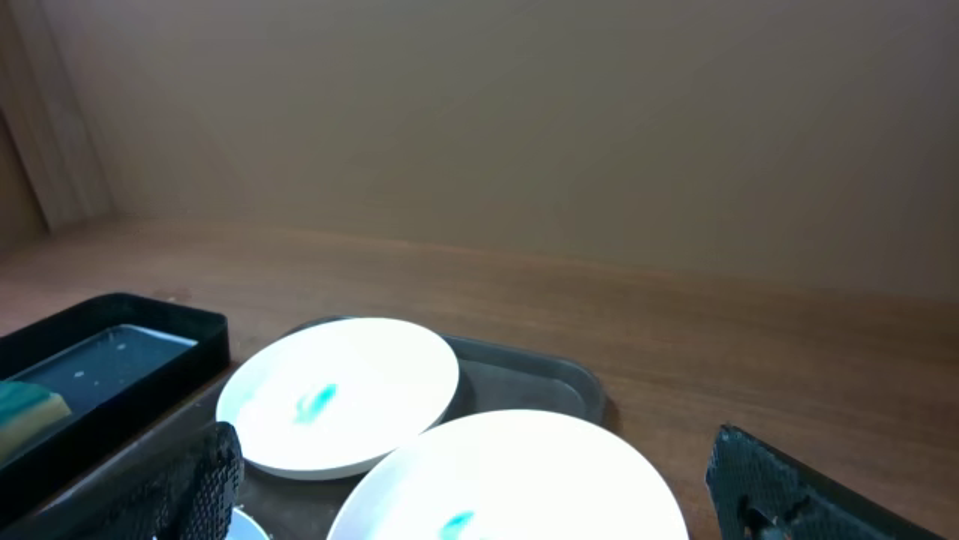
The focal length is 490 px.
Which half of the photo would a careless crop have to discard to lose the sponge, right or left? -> left
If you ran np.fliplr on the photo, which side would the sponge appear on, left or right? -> right
